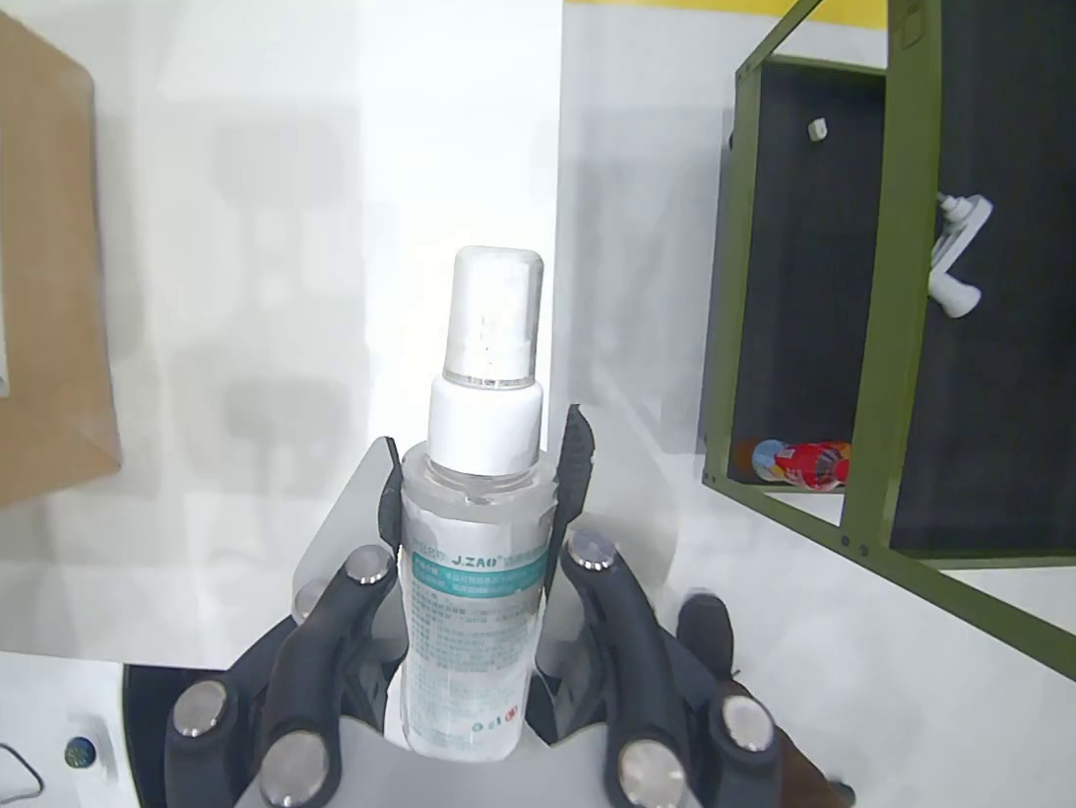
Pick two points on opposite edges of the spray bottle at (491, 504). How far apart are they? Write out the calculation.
Actual size ≈ 3.5 cm
Edges: (402, 500), (555, 508)
Size in pixels = √((555 − 402)² + (508 − 500)²) = 153 px
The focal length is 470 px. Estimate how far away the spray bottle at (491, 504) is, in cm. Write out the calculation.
Distance = focal length × actual size ÷ size in pixels = 470 × 3.5 ÷ 153 = 10.8 cm
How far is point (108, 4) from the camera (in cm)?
24.3
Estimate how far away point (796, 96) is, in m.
0.662
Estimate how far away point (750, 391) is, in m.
0.744
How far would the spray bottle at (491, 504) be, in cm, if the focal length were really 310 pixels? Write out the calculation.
Distance = focal length × actual size ÷ size in pixels = 310 × 3.5 ÷ 153 = 7.1 cm
